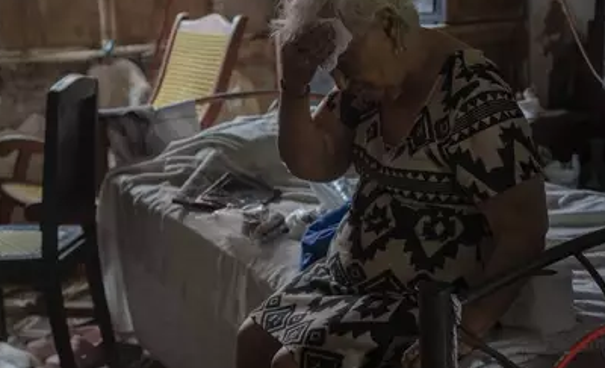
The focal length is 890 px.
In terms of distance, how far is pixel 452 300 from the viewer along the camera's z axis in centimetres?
104

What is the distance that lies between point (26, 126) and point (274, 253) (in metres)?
2.28

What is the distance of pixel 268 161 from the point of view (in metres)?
2.79

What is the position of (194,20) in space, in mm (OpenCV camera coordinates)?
(-484, -730, 3980)

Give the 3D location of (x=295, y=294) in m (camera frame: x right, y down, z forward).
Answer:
(-0.01, 0.20, 1.60)

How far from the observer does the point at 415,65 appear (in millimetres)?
1525

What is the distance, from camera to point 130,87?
408 centimetres

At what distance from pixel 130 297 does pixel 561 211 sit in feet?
4.45

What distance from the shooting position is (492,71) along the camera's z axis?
4.82 ft

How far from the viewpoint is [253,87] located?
4.31 m

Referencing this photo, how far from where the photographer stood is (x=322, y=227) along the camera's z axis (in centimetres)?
188

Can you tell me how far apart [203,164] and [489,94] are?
1381 millimetres

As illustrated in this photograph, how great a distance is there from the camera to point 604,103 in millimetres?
3382

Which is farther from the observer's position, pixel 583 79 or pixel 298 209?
pixel 583 79

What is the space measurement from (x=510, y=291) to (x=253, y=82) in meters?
3.04

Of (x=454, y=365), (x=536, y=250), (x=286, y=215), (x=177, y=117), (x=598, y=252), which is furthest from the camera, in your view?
(x=177, y=117)

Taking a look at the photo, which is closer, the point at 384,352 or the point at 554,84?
the point at 384,352

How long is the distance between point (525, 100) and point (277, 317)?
2.13 m

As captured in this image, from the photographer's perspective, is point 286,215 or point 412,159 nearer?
point 412,159

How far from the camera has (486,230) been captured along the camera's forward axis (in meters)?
1.48

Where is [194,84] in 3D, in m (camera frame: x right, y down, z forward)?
(-0.43, -0.40, 3.52)

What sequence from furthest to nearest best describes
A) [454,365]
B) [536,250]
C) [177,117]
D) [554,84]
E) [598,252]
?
1. [554,84]
2. [177,117]
3. [598,252]
4. [536,250]
5. [454,365]

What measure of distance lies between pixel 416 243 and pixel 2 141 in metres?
2.44
